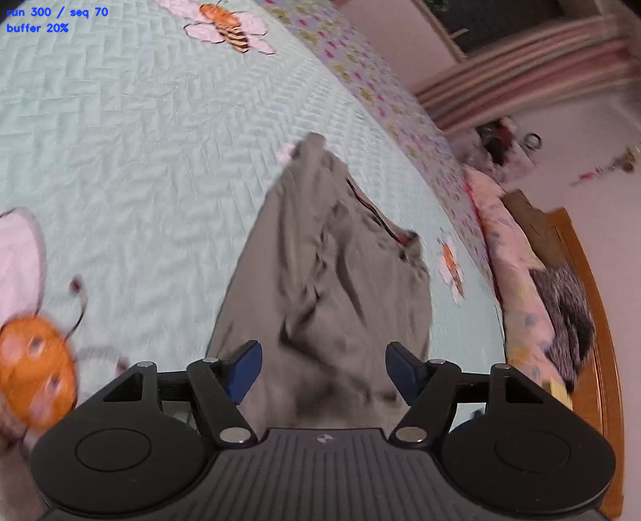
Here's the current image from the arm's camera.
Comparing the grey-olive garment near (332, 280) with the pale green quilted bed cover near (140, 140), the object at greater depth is the grey-olive garment.
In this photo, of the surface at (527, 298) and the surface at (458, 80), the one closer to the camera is the surface at (527, 298).
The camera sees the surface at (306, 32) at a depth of 18.1 inches.
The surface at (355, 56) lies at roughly 24.7 inches from the camera.
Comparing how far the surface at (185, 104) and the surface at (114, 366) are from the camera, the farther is the surface at (185, 104).
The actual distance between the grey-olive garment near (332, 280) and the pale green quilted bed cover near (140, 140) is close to 6.8 inches.
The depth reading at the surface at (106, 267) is 4.8 inches.
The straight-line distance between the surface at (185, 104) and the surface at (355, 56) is 25.6 inches.
